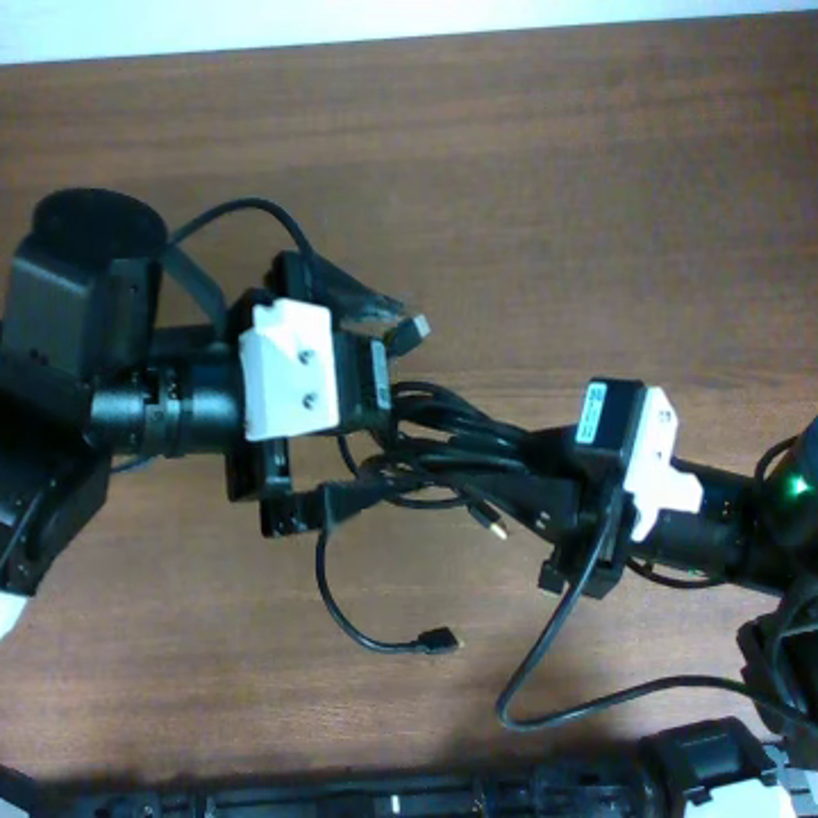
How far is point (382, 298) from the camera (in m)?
0.551
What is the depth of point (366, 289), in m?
0.544
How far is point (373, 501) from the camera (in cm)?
51.6
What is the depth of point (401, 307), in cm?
56.0
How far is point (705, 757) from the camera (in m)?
0.693
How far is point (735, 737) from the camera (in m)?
0.703
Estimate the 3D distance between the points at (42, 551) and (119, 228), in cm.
13.8
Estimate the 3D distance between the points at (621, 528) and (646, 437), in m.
0.050
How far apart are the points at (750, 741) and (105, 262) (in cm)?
55.5
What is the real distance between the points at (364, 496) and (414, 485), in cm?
3.8
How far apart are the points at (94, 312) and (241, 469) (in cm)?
13.4
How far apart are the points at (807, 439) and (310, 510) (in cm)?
22.7
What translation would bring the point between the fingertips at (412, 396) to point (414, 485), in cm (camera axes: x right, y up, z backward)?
-0.2, -4.6, 2.4
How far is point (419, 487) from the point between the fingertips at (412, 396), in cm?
5.2
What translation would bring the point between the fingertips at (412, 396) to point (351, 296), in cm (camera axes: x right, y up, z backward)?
-3.5, 5.1, 2.5
